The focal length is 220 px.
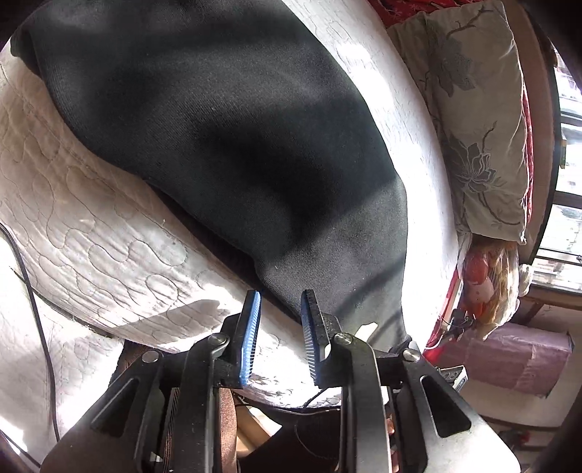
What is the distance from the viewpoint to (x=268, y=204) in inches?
4.15

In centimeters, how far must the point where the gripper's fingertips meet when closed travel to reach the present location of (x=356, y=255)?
6.2

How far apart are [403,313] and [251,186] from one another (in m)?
0.340

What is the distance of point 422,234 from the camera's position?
0.986 feet

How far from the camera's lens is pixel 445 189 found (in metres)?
0.404

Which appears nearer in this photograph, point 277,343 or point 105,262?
point 105,262

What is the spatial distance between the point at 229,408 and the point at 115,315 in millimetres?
133

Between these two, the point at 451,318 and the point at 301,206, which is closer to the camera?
the point at 301,206

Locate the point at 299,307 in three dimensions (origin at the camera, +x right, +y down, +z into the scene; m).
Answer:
(0.013, 0.047, 0.145)

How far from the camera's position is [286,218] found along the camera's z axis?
0.113 m

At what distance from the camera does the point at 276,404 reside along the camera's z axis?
0.233 meters

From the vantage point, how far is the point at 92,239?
8.7cm

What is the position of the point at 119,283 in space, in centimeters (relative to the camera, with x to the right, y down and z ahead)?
(-9.2, 2.6, 10.1)

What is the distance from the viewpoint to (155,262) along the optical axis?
108 millimetres

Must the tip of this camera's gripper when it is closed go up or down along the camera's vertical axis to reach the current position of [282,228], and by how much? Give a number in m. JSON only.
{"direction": "up", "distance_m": 0.040}

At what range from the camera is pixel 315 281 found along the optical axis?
141 millimetres

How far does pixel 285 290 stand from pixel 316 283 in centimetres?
2.3

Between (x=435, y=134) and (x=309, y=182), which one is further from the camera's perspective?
(x=435, y=134)

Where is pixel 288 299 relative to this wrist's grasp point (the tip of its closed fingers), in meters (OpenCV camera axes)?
(0.005, 0.004, 0.007)

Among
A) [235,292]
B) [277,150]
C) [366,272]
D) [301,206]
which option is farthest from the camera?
[366,272]

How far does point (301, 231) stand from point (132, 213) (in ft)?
0.294

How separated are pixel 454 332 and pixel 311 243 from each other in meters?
0.979

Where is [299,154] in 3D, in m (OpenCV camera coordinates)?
(0.009, -0.039, 0.099)

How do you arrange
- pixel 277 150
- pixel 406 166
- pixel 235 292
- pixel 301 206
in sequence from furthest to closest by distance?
pixel 406 166 → pixel 235 292 → pixel 301 206 → pixel 277 150

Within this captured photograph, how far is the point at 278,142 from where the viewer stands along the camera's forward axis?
3.63 inches

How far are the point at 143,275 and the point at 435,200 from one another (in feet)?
1.445

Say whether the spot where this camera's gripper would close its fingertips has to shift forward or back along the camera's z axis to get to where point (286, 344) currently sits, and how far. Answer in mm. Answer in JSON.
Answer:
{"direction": "forward", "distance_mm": 44}
